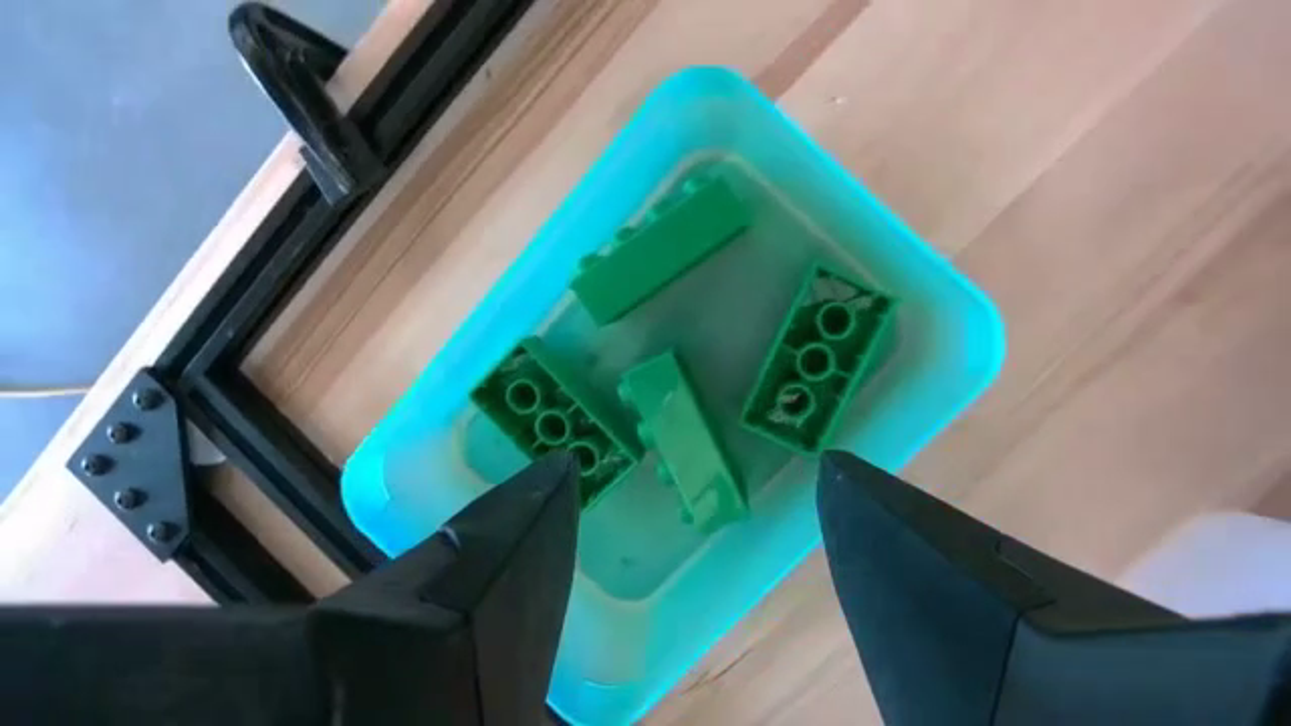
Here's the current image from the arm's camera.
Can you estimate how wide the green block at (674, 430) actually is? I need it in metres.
0.021 metres
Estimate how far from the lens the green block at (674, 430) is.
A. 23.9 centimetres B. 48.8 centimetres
A.
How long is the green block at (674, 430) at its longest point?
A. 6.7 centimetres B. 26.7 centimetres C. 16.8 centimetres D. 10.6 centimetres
A.
